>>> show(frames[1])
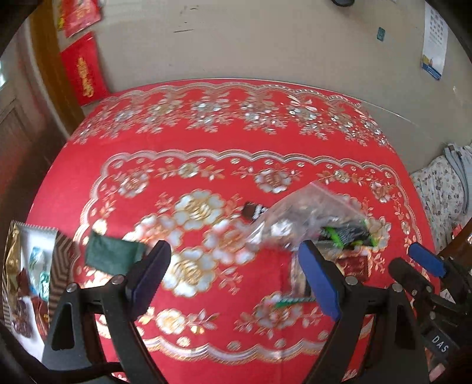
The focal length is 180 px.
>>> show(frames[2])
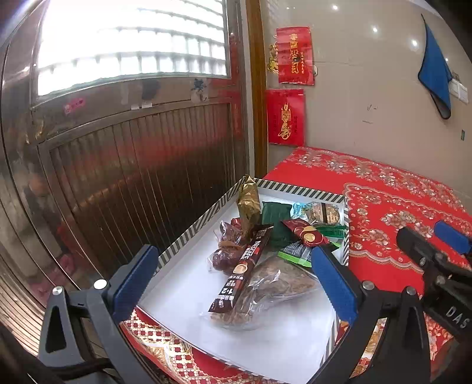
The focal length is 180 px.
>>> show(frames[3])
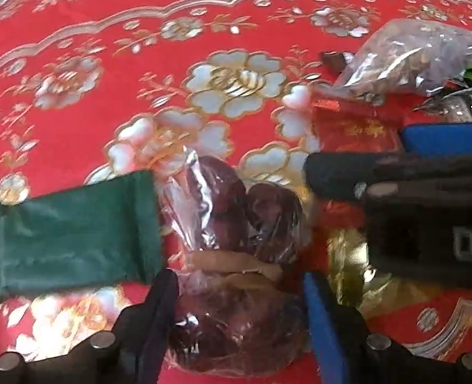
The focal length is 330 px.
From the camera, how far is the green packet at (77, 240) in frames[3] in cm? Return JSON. {"estimate_cm": 13}
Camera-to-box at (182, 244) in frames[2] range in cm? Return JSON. {"estimate_cm": 25}
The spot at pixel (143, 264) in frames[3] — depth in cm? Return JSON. {"estimate_cm": 13}
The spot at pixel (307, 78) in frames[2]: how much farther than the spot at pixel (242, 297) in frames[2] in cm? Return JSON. {"estimate_cm": 44}
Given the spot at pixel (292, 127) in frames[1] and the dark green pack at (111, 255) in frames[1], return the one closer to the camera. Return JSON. {"estimate": "dark green pack at (111, 255) in frames[1]"}
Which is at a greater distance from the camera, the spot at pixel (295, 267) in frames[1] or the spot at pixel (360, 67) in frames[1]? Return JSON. {"estimate": "spot at pixel (360, 67) in frames[1]"}
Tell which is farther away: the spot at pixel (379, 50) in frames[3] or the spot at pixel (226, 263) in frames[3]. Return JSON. {"estimate": "spot at pixel (379, 50) in frames[3]"}
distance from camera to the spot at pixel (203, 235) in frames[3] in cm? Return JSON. {"estimate_cm": 11}
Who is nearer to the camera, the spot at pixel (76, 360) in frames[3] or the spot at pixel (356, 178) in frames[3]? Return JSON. {"estimate": "spot at pixel (76, 360) in frames[3]"}
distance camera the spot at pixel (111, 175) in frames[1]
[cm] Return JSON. {"estimate_cm": 24}
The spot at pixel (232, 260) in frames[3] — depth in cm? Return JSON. {"estimate_cm": 10}
